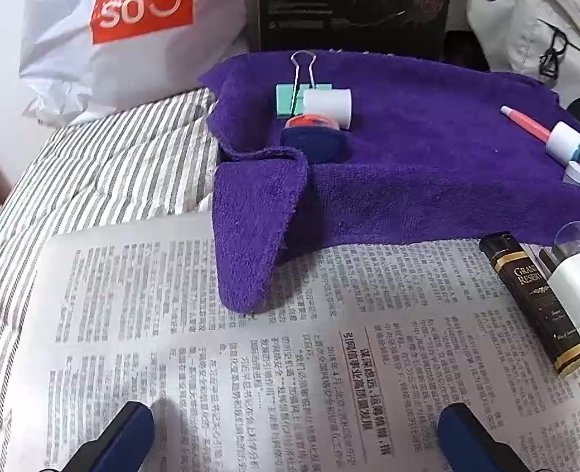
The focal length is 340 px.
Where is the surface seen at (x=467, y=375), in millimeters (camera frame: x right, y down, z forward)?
(68, 50, 110)

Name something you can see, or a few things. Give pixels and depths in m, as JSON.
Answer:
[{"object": "thin pink stick", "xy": [522, 122], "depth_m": 0.269}, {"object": "black-and-gold lighter", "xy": [533, 302], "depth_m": 0.124}]

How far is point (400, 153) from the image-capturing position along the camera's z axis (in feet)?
0.688

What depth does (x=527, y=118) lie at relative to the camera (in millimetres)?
268

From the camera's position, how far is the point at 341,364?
0.378 ft

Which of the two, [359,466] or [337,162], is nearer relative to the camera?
[359,466]

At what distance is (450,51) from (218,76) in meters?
0.344

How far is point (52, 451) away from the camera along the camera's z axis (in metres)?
0.086

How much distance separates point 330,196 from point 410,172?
0.036 meters

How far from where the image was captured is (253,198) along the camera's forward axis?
0.129m

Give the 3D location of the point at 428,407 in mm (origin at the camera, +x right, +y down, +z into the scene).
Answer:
(49, 58, 102)

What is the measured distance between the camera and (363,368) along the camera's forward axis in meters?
0.114

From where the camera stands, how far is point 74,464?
0.192ft

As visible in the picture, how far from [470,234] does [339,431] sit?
0.117 metres

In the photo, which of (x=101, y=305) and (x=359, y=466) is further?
(x=101, y=305)

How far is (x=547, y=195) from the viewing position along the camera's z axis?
0.462 ft

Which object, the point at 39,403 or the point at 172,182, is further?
the point at 172,182

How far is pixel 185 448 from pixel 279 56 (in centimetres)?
29.6
